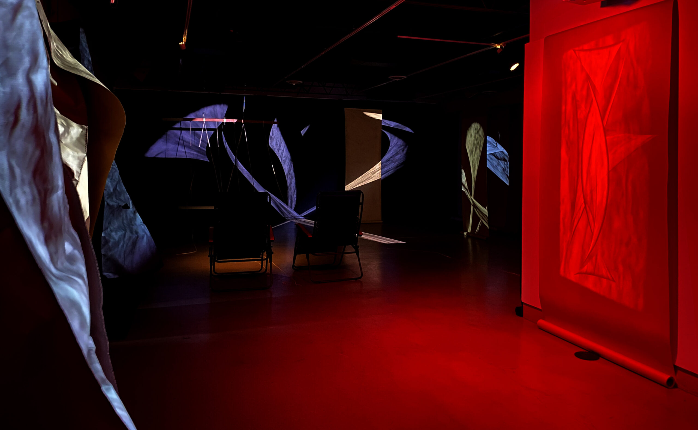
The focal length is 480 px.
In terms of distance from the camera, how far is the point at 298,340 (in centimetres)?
341

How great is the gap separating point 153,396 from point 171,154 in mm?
7801

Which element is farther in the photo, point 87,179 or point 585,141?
point 585,141

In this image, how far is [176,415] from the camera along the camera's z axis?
2.34 m

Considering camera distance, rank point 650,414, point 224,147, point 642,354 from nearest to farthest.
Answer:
point 650,414 → point 642,354 → point 224,147

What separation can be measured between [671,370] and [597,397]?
1.67ft

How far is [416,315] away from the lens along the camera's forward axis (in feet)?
13.1

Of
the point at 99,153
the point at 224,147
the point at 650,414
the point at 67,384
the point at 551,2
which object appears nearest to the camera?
the point at 67,384

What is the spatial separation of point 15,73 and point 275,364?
266 cm

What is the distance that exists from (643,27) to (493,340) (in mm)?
2199

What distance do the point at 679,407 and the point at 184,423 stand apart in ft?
8.26

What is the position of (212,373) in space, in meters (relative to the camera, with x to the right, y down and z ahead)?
(-0.82, 0.95, 2.85)

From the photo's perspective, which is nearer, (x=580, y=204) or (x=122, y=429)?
(x=122, y=429)

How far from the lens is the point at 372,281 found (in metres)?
5.28

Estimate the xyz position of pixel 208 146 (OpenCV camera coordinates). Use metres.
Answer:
(-2.89, -1.42, 9.82)

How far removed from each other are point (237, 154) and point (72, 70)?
9369 mm

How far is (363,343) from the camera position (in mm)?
3359

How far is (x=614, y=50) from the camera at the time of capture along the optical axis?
2945mm

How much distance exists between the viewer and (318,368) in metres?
2.93

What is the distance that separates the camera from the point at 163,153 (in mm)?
9547

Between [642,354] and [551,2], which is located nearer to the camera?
[642,354]

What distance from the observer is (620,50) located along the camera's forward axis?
9.53 ft

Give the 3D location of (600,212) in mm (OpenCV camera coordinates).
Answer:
(1643, -18, 3107)
